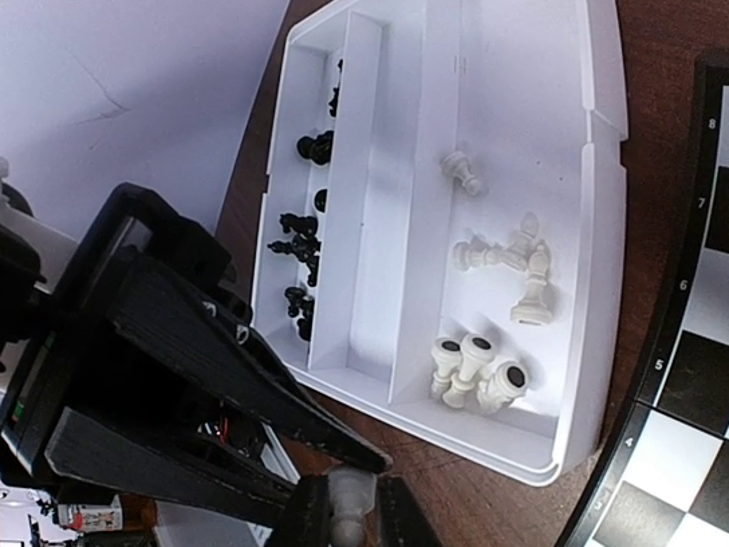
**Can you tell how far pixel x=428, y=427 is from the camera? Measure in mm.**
209 millimeters

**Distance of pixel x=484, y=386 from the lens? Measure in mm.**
219 millimeters

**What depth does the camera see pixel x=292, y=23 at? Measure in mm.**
454 millimeters

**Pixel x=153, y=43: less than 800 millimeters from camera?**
yes

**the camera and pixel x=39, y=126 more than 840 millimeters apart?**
no

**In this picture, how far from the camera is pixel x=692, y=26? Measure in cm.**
14.7 centimeters

